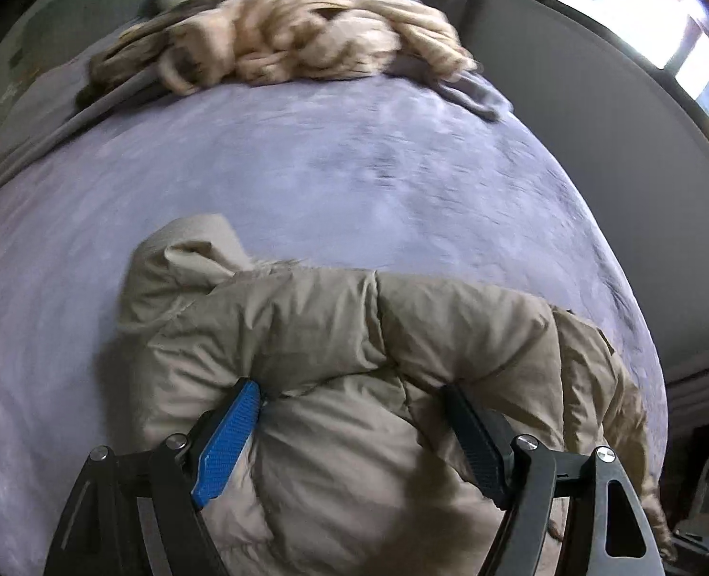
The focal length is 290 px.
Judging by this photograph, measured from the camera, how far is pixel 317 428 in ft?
0.319

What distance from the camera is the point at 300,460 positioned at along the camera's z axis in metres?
0.091

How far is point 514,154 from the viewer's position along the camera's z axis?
0.396 meters

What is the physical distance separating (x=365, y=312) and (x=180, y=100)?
0.535 meters

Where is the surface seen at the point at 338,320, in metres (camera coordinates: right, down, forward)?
(-0.006, 0.012, 0.109)

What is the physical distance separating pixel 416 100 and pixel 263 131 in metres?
0.266

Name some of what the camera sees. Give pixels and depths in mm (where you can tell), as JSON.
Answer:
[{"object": "beige puffer jacket", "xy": [351, 341], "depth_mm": 108}, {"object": "lilac blanket", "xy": [351, 169], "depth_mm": 325}, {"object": "grey wall", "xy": [590, 136]}]

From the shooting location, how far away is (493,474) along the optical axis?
0.064 meters

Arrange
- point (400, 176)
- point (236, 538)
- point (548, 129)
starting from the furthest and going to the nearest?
1. point (548, 129)
2. point (400, 176)
3. point (236, 538)

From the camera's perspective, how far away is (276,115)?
35.6cm

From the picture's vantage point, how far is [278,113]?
0.360 metres

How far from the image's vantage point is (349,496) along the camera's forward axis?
84 mm

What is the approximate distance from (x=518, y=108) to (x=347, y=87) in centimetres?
69.7

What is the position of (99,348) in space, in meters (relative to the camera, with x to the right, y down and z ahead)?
(-0.224, 0.050, 0.183)

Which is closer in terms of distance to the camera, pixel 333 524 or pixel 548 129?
pixel 333 524

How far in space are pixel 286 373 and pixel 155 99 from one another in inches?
23.24

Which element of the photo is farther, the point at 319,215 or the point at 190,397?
the point at 319,215

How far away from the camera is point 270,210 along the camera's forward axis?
0.920 ft
